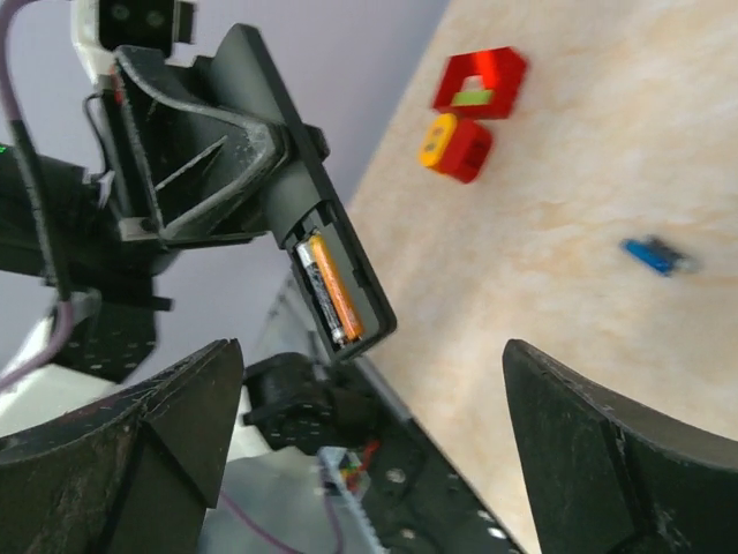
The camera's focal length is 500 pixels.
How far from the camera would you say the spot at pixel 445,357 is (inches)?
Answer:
Approximately 20 inches
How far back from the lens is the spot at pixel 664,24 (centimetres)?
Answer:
Approximately 41 centimetres
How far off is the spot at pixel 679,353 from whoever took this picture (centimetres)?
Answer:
Approximately 34 centimetres
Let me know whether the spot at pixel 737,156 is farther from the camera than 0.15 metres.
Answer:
Yes
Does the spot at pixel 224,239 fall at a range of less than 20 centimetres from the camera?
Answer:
No
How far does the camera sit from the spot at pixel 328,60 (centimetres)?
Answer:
Approximately 68 centimetres
